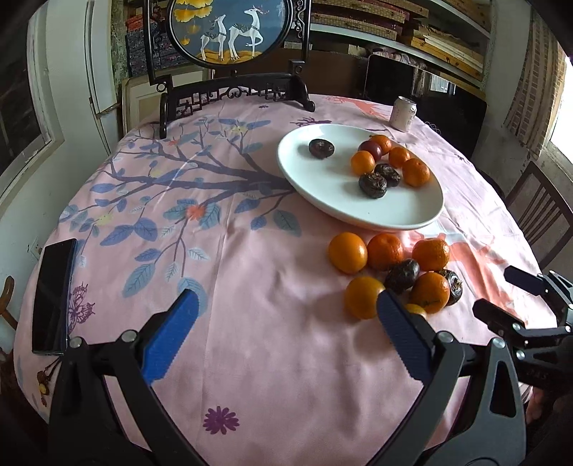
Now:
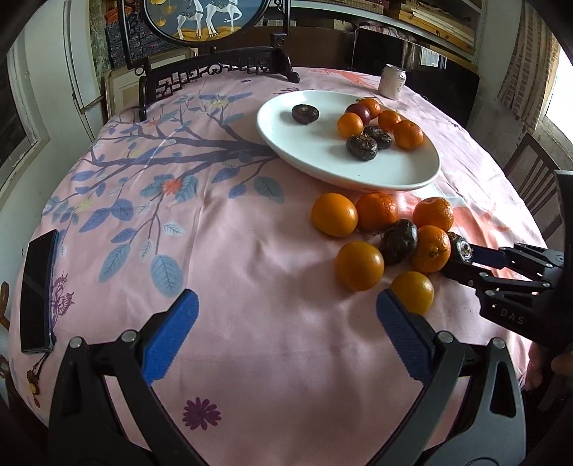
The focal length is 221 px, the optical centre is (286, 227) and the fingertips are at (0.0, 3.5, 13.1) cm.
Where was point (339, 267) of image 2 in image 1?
[348, 297]
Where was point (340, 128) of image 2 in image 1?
[354, 165]
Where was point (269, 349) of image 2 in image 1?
[284, 366]
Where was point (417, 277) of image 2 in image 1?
[415, 308]
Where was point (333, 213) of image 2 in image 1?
[346, 251]
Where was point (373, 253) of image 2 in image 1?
[379, 288]
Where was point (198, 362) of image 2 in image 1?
[220, 375]
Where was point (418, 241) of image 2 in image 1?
[417, 277]
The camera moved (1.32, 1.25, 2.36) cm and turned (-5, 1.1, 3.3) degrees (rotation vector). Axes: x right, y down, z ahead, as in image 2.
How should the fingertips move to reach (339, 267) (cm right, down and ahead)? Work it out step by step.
Match in image 1: (348, 297)
Lens distortion: small
Corrected for the turn = (348, 297) rotated by (5, -1.1, -3.3) degrees = (345, 273)
Disparity in x = 345 − 339 = 6 px, too small to triangulate
Depth by eye ≈ 15.3 cm
Right of the camera ≈ 3.8 cm
Down from the camera ≈ 2.9 cm
Offset = (right, down, depth) − fingertips = (3.8, 2.9, 15.3) − (0.0, 3.5, 13.1) = (3.8, -0.6, 2.2) cm
If I closed now, would that point be between the fingertips? no
